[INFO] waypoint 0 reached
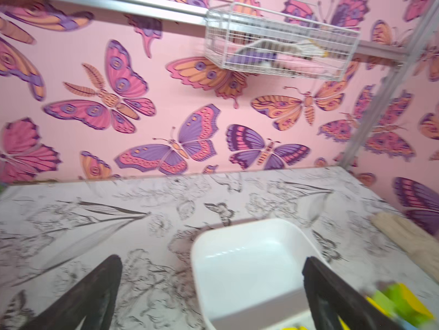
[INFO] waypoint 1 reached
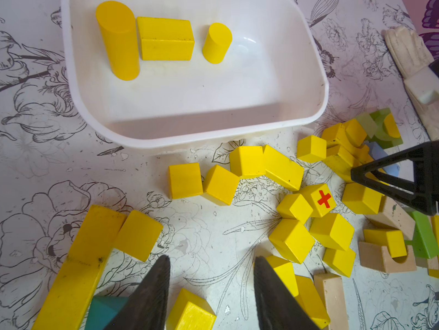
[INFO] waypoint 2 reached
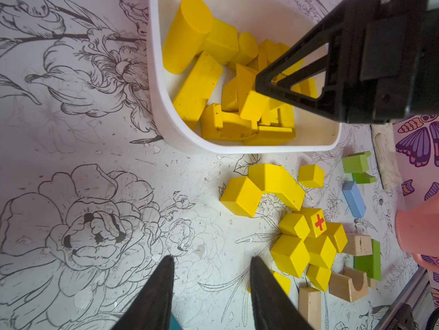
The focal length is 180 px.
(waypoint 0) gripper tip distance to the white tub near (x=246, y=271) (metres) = 0.33
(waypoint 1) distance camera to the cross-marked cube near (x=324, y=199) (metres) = 0.22
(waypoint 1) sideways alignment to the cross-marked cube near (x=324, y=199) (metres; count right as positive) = 0.13
